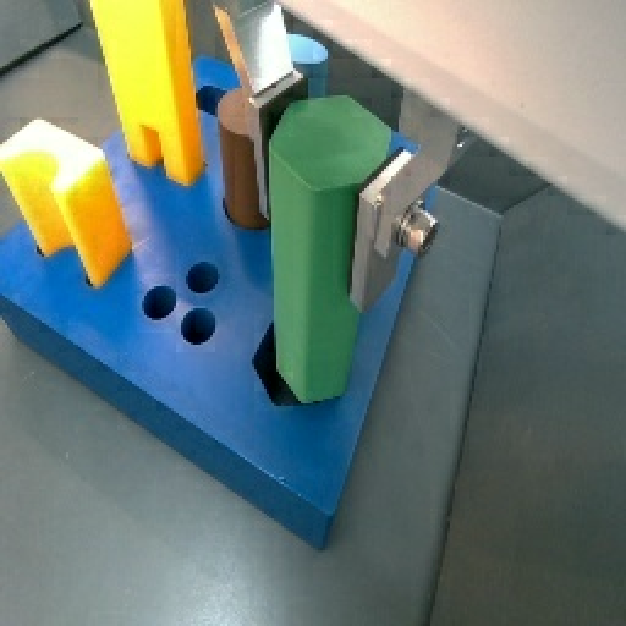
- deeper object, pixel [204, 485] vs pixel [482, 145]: pixel [482, 145]
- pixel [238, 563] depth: 0.20m
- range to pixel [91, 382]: 0.23m
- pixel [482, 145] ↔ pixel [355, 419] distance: 0.24m
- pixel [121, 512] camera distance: 0.21m
